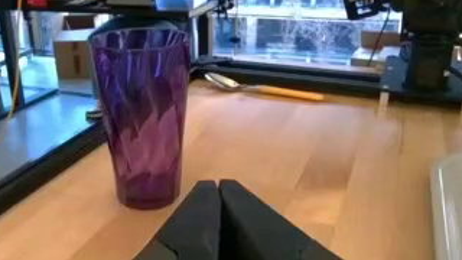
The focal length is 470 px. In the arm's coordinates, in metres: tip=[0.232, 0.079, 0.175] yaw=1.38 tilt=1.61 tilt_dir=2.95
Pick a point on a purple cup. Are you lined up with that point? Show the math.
Purple cup: pixel (142, 58)
Going straight down, the gripper lands: below the picture
Gap right in the picture ~ -0.034 m
Gap up in the picture ~ 0.284 m
Picture right, in the arm's axes = (cos(yaw), sin(yaw)) = (cos(1.38), sin(1.38)) = (0.190, 0.982)
Picture up, in the arm's axes = (-sin(yaw), cos(yaw)) = (-0.982, 0.190)
Move = gap right * picture right + gap up * picture up = -0.034 * (0.190, 0.982) + 0.284 * (-0.982, 0.190) = (-0.285, 0.021) m
Target = tip + move = (0.232, 0.079) + (-0.285, 0.021) = (-0.053, 0.100) m
Distance to move = sqrt((-0.285)**2 + 0.021**2) = 0.286 m
Lined up (within 0.02 m)? 0.286 >= 0.02, so no
